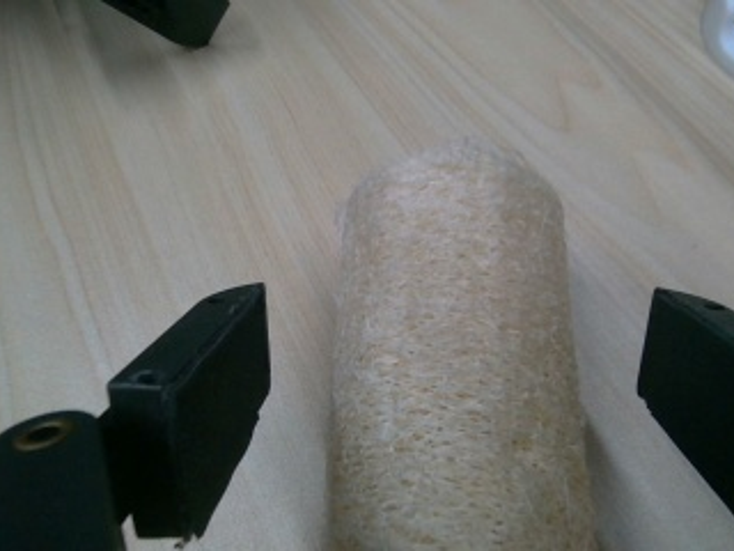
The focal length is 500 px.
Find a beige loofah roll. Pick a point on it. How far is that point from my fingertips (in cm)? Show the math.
Where the fingertips would meet: at (444, 304), depth ≈ 11.2 cm
Beige loofah roll: at (462, 476), depth ≈ 7.3 cm
Forward = object depth - fingertip depth = 7.3 - 11.2 = -3.9 cm
Right of the fingertips ≈ 0.0 cm
Down from the fingertips ≈ 2.3 cm
Total distance = √(forward² + right² + down²) = √((-3.9)² + 0.0² + 2.3²) = 4.5 cm
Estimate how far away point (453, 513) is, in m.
0.071
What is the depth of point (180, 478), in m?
0.063
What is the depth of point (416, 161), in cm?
9.7
